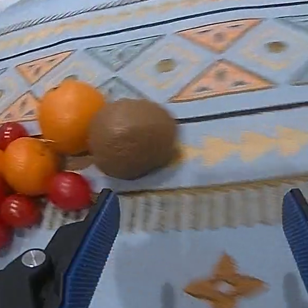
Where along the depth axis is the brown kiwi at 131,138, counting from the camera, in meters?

0.195 m

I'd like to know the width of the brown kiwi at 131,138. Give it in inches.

2.4 in

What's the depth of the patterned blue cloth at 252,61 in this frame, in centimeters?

27.6 cm

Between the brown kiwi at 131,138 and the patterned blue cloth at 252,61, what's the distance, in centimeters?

13.2 cm

